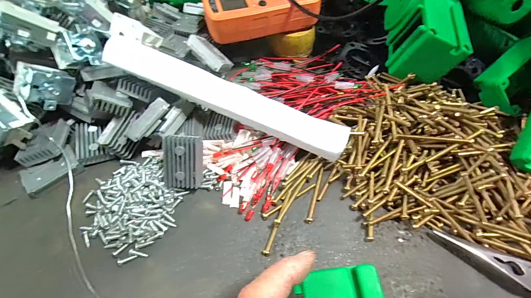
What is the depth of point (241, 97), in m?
0.216
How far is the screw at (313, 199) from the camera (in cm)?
23.0
